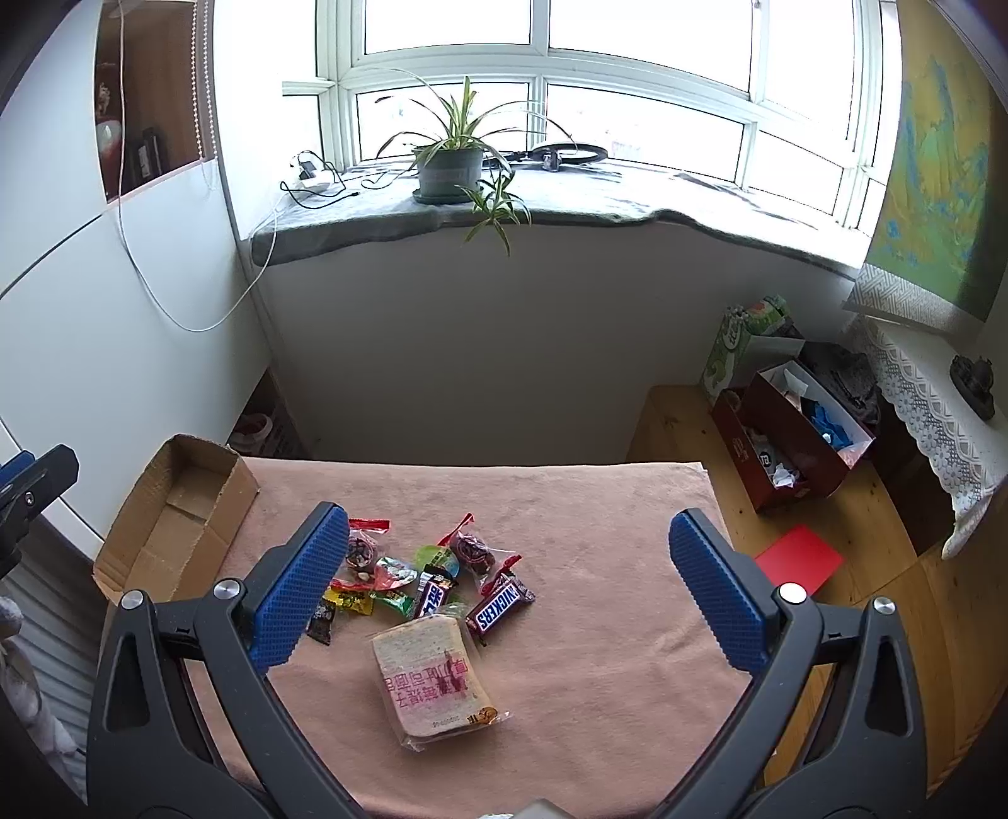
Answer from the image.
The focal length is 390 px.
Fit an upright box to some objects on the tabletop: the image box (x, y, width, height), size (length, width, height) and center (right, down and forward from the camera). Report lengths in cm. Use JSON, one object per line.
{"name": "red snack packet", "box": [438, 513, 84, 83], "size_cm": [7.8, 5.1, 3.1], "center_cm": [-2.8, 14.2, 37.8]}

